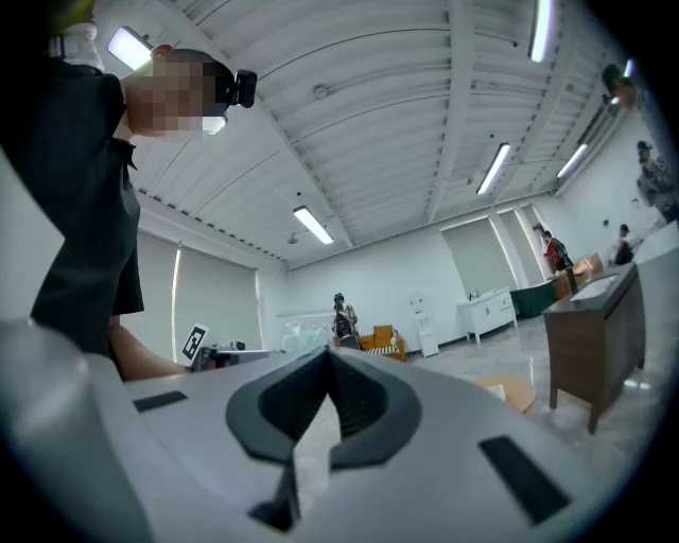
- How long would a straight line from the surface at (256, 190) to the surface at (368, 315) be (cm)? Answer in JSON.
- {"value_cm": 314.2}
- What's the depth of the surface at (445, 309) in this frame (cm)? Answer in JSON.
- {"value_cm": 287.4}
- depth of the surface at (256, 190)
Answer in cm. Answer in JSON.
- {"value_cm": 188.1}
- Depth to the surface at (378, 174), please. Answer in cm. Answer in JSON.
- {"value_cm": 201.4}
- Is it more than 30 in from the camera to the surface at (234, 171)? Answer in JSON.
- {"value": true}
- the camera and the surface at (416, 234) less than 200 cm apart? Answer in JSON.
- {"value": false}
